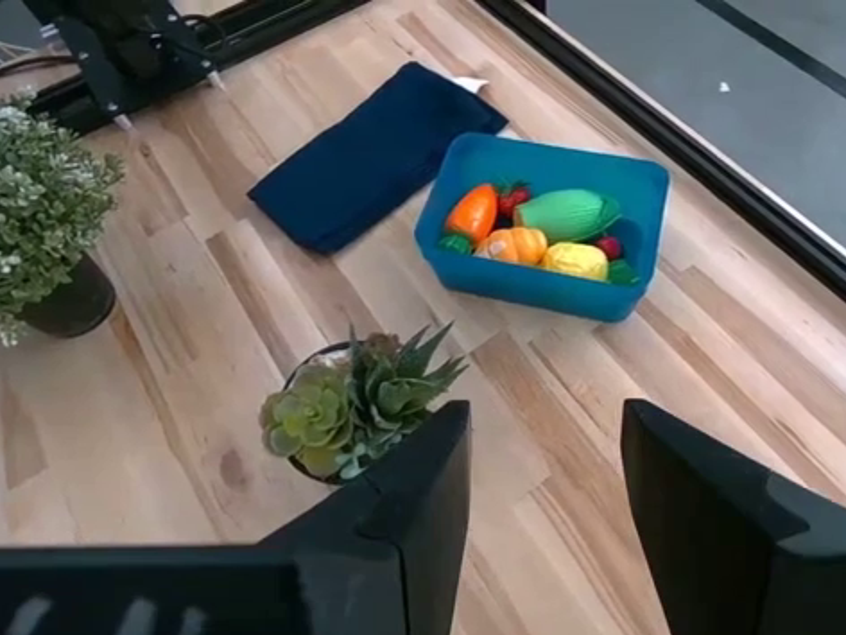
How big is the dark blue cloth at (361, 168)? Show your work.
Real span ≈ 23.1 cm
Endpoints: (284, 230), (463, 88)
Span in pixels = √((463 − 284)² + (230 − 88)²) = 228 px
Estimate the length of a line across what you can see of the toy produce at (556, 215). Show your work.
Real span ≈ 9.2 cm
Endpoints: (515, 219), (618, 211)
Span in pixels = √((618 − 515)² + (219 − 211)²) = 103 px
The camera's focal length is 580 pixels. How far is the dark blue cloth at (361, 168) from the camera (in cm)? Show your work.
Distance = focal length × real span / span in pixels = 580 × 23.1 / 228 = 58.8 cm
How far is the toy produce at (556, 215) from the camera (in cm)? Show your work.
Distance = focal length × real span / span in pixels = 580 × 9.2 / 103 = 51.8 cm
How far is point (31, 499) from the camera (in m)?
0.44
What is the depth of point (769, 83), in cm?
186.8
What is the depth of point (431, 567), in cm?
7.1
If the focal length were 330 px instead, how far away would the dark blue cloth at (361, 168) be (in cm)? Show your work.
Distance = focal length × real span / span in pixels = 330 × 23.1 / 228 = 33.4 cm
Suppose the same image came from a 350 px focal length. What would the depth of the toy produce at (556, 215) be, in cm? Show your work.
Distance = focal length × real span / span in pixels = 350 × 9.2 / 103 = 31.3 cm
